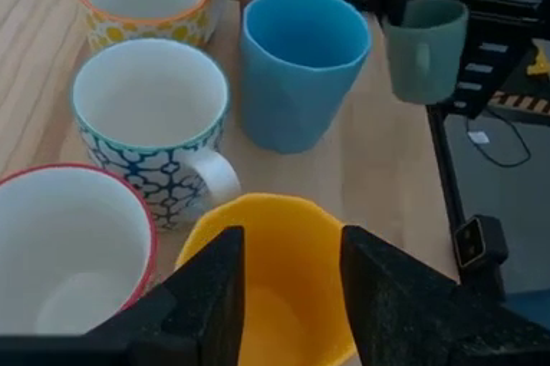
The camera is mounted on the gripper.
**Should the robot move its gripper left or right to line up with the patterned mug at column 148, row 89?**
left

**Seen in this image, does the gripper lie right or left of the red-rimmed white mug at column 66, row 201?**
right

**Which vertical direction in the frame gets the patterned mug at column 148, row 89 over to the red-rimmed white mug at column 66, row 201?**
down

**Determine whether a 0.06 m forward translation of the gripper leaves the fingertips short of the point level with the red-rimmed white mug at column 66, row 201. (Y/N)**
Y

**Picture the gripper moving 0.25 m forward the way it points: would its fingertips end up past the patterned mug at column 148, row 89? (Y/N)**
Y

